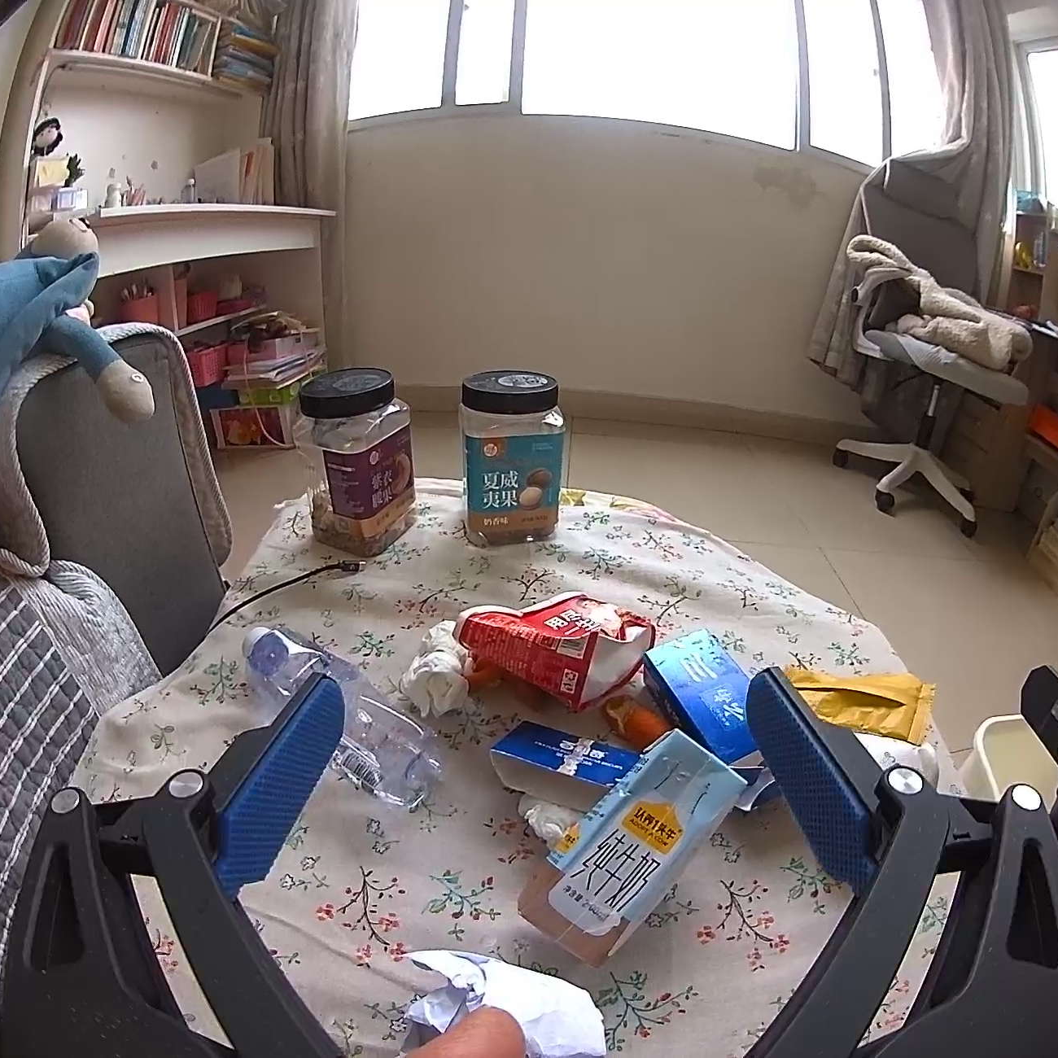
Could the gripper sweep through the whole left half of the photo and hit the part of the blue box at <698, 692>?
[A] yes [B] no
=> [B]
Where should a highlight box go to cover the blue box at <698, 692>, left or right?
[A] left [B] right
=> [B]
